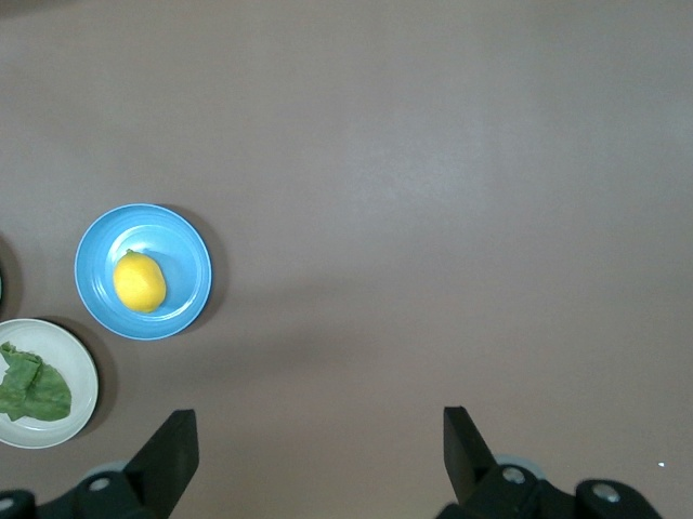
<question>If the blue plate at x=149, y=229 were pushed sideways toward the image's middle, would it go right or left? Format: JSON</question>
<answer>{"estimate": "right"}</answer>
<question>I want a half-size crop that includes the lemon at x=138, y=278. Which half do I discard, right or left? Format: JSON</question>
<answer>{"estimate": "right"}</answer>
<question>If you pull the lemon at x=138, y=278 toward the centre of the photo, on which side of it are you, left or right? Format: JSON</question>
<answer>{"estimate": "right"}</answer>
